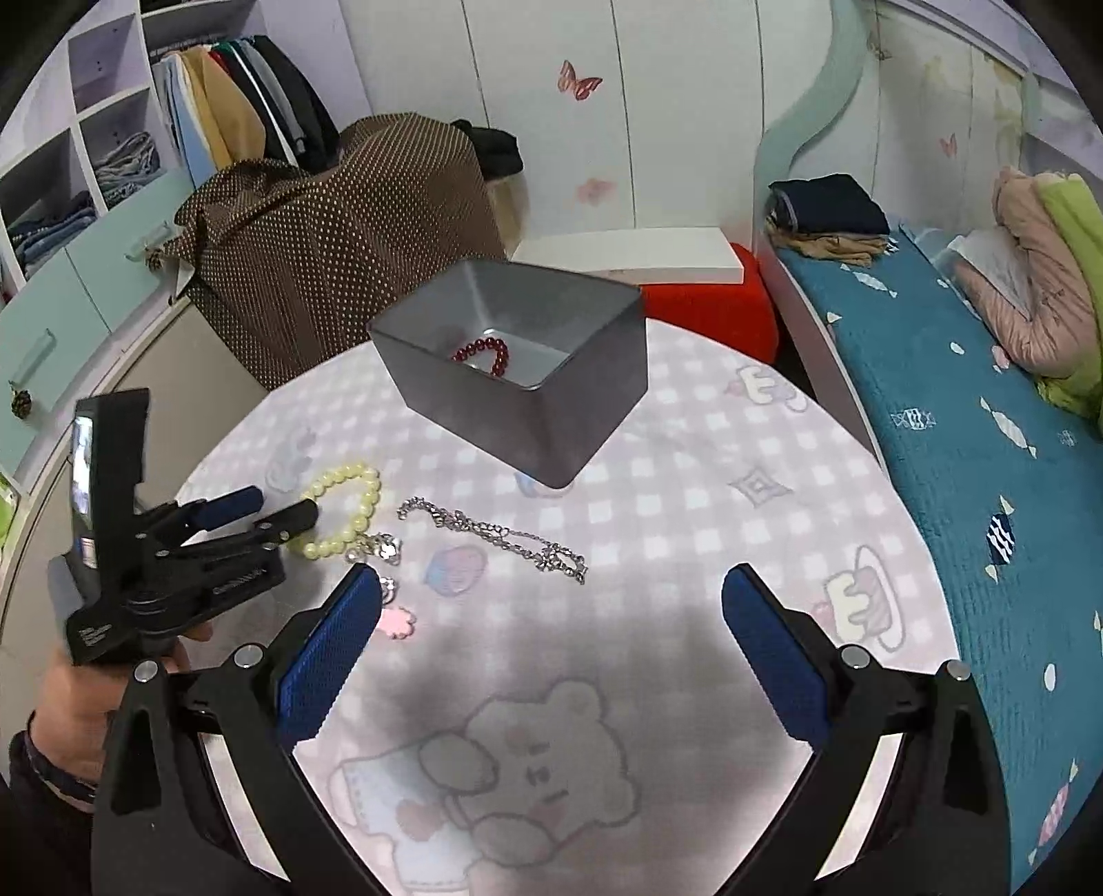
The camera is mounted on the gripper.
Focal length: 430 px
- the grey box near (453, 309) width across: 113 millimetres.
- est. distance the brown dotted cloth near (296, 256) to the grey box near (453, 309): 487 millimetres.
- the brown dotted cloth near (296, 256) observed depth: 555 millimetres.
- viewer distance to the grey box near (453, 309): 288 millimetres.
